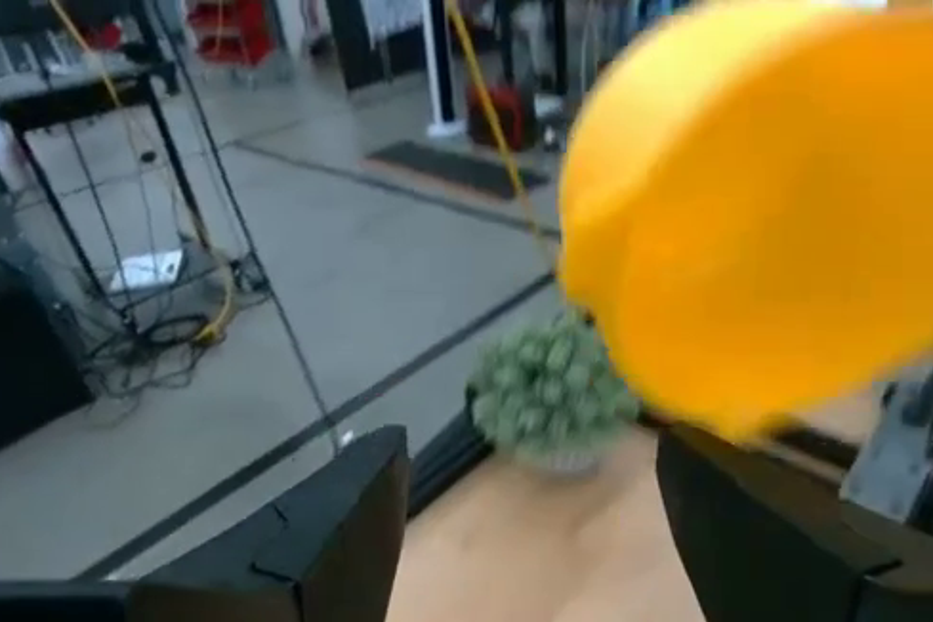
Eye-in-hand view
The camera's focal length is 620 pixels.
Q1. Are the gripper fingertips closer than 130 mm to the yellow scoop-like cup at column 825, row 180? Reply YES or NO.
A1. YES

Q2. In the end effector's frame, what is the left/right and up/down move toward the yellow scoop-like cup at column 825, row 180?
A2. right 47 mm; up 47 mm

